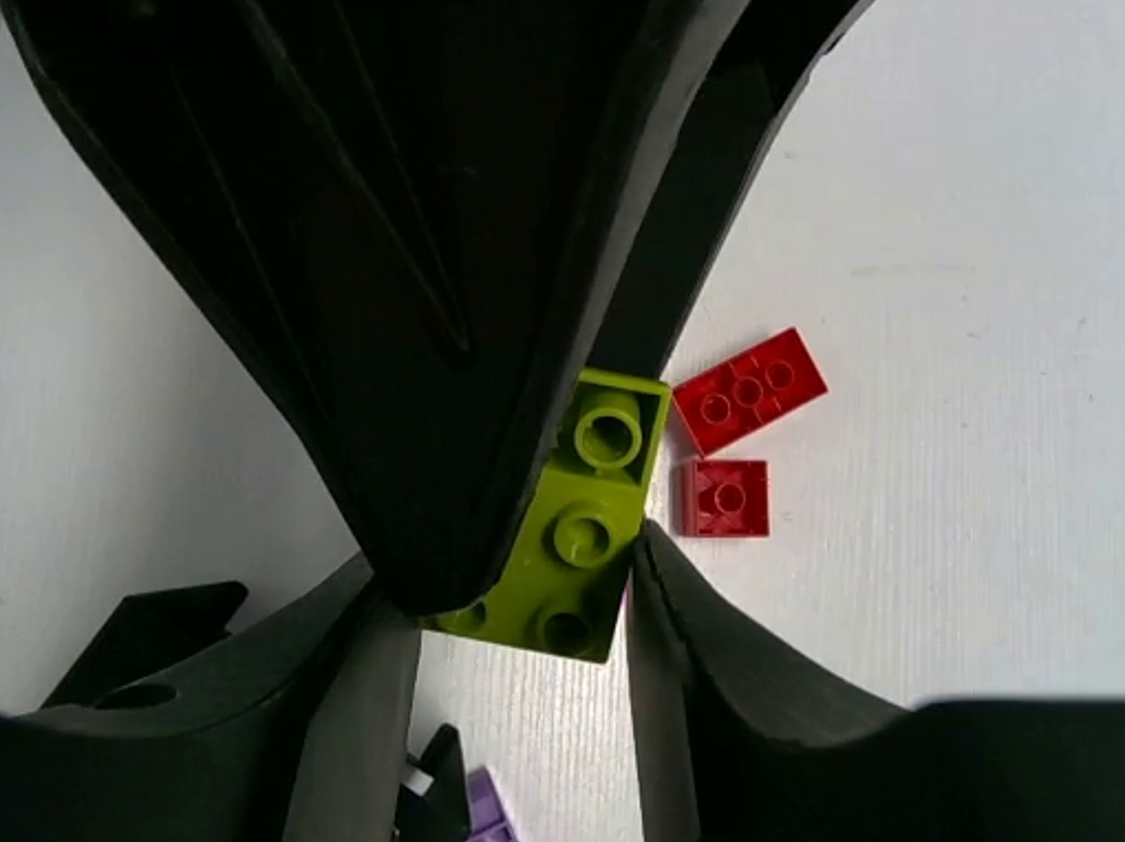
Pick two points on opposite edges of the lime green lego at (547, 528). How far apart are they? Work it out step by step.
Actual size ≈ 4.4 cm
Edge pixels: (517, 647), (588, 370)
Size in the image = √((588 − 517)² + (647 − 370)²) = 286 px
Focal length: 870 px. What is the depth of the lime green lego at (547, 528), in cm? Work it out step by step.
Depth = focal length × actual size / size in the image = 870 × 4.4 / 286 = 13.4 cm
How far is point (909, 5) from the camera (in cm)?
42.0
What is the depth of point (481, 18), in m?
0.076
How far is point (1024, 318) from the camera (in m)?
0.409
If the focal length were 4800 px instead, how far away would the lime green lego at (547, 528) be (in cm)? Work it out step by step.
Depth = focal length × actual size / size in the image = 4800 × 4.4 / 286 = 73.8 cm
